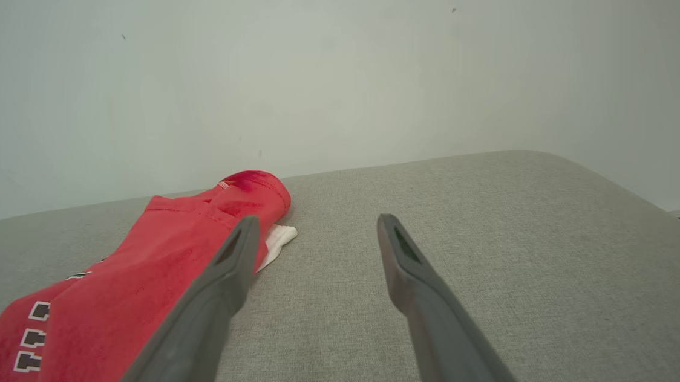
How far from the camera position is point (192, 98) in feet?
1.862

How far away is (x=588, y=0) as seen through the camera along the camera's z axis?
51.5 centimetres

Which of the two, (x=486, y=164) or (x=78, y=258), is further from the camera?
(x=486, y=164)

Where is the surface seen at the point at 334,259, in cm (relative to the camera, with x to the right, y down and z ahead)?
(-0.5, 6.3, 26.6)

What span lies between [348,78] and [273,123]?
165mm

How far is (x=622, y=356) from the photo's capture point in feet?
0.547

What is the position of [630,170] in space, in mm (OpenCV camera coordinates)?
(625, -45, 641)

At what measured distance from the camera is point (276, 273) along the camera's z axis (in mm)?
258

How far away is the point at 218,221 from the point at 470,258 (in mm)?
227

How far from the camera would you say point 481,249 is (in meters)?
0.261

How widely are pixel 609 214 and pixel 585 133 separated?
409 mm

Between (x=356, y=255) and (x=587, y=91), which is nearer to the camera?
(x=356, y=255)

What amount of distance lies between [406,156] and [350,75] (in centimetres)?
19.2

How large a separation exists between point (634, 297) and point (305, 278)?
0.243 m

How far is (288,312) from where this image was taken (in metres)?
0.219

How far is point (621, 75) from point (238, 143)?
739 mm

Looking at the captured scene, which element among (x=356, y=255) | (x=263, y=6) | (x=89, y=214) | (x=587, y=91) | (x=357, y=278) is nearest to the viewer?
(x=357, y=278)

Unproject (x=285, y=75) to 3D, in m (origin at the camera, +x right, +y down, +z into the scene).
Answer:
(-0.099, -0.210, 0.558)

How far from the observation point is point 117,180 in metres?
0.626

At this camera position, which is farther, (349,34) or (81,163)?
(81,163)

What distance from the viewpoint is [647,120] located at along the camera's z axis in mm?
598

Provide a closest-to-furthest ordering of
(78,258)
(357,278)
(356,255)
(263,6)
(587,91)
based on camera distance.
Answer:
(357,278), (356,255), (78,258), (263,6), (587,91)

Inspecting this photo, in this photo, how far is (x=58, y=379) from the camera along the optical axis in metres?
0.153
